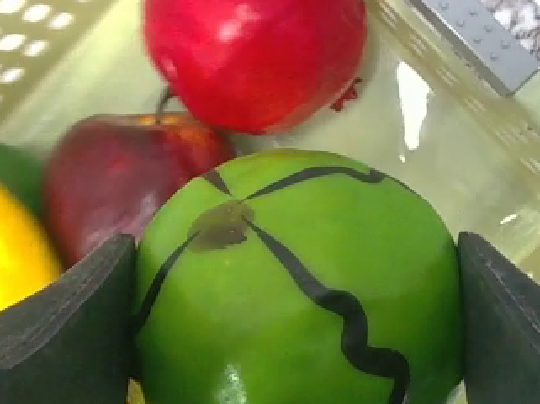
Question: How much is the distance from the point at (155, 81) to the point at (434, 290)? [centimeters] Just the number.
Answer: 18.6

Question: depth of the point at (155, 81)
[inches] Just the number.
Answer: 10.8

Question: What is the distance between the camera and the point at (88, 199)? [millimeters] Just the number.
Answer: 210

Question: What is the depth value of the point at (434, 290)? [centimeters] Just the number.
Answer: 12.0

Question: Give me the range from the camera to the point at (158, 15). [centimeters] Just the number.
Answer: 20.6

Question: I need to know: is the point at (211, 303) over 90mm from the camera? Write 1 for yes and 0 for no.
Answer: 1

